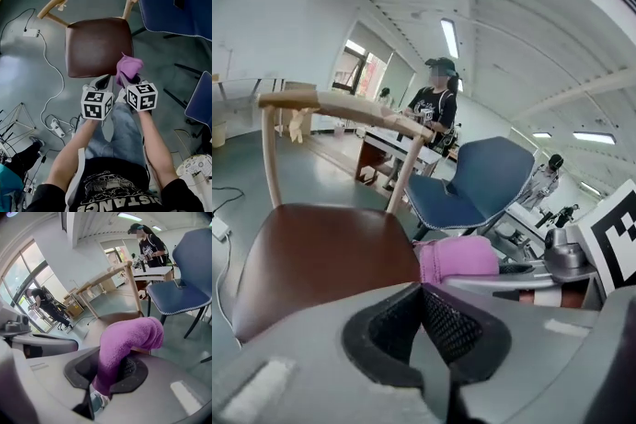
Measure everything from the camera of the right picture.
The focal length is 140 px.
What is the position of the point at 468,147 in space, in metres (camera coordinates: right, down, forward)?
(0.252, -0.368, 0.740)

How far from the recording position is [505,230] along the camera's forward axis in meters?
1.257

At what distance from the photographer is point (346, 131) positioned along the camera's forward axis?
111.46 inches

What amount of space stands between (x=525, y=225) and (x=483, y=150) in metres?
0.671

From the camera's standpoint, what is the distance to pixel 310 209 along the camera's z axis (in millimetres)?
298

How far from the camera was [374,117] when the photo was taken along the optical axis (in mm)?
274

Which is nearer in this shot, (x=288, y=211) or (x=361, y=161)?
(x=288, y=211)

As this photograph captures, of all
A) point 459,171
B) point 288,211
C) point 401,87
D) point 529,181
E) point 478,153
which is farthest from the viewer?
point 401,87

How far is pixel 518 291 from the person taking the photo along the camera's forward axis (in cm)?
8.1

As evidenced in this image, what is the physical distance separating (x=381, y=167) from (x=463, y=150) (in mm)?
872

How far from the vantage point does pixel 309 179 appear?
0.930m

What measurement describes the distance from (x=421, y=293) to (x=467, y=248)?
75mm

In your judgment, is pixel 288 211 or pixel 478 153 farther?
pixel 478 153

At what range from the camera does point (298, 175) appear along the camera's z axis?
89.7 cm

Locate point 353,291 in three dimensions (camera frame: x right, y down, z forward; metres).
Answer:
(-0.130, 0.147, 0.218)

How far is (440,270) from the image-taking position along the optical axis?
0.139 metres

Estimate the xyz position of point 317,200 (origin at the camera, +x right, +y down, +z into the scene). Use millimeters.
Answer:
(-745, -89, 826)

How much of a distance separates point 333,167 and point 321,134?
1972 mm

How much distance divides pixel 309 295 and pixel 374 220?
0.793ft

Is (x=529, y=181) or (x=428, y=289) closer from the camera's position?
(x=428, y=289)

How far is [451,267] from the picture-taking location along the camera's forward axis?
0.138 meters

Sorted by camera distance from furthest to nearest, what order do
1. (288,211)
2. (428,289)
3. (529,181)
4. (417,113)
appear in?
(417,113) → (529,181) → (288,211) → (428,289)

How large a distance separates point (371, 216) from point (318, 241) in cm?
15.8
